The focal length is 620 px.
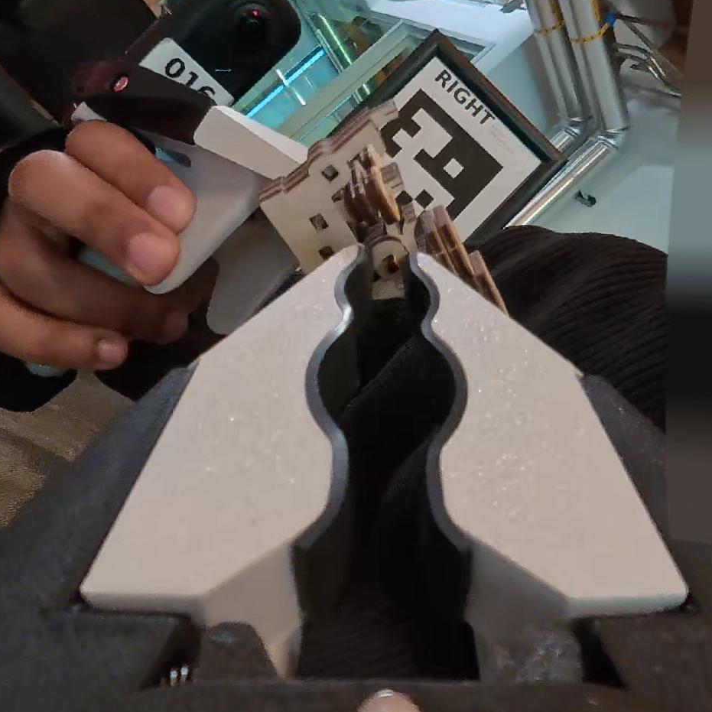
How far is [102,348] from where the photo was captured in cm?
22.4

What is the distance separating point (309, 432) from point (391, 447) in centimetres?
26.2

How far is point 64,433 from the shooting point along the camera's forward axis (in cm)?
192.2

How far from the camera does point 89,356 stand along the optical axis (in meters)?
0.22

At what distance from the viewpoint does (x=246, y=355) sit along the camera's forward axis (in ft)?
0.33

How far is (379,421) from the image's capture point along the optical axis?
350 mm

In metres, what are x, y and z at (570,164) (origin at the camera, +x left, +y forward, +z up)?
(-1.176, 3.201, 1.047)

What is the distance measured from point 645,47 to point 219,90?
353.3 centimetres

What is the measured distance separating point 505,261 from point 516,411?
12.94 inches

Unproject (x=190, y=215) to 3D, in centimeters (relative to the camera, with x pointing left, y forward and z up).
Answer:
(4.9, 18.9, 4.3)

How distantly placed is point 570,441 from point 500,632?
0.03 m

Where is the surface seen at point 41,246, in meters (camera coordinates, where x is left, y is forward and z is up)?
(0.104, 0.211, 0.037)

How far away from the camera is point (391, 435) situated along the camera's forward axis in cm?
34.5

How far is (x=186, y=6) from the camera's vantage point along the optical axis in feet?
0.84

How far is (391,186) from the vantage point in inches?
5.88

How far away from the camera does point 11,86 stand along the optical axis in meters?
2.06
